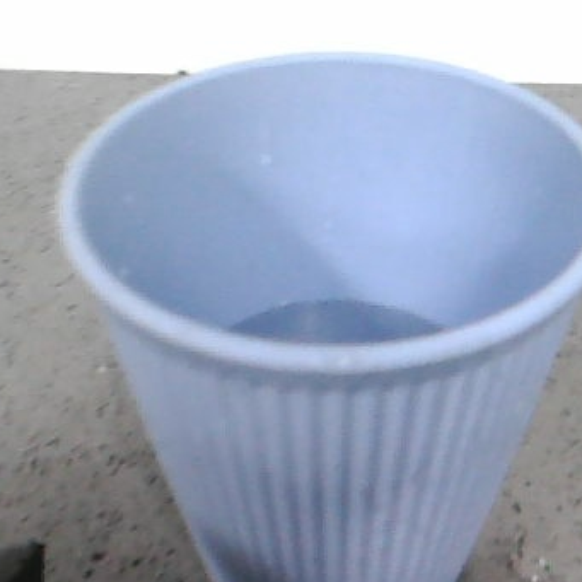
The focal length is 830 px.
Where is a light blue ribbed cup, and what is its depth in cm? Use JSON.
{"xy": [337, 251], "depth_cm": 16.5}
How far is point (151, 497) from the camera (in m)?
0.217
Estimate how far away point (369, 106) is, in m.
0.156
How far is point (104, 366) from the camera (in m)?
0.252
